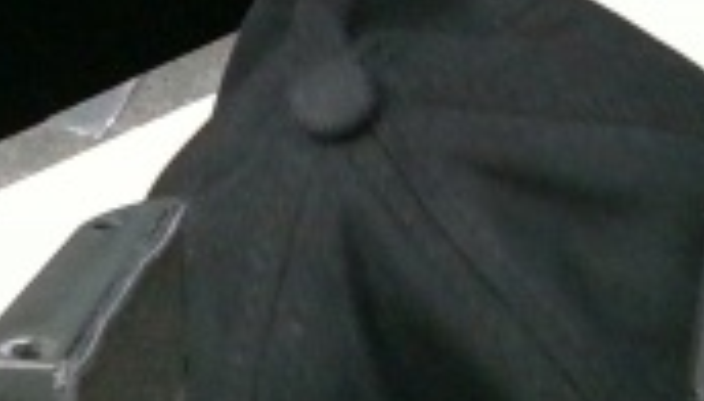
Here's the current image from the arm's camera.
What's the camera's distance to the cap located at x=452, y=210? 15.8 centimeters
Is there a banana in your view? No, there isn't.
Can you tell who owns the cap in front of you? No, I can't tell who owns the cap from a photo.
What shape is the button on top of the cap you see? Round
Do you think pixel x=268, y=366 or pixel x=79, y=337 is closer to the camera? pixel x=79, y=337
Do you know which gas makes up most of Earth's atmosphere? Nitrogen
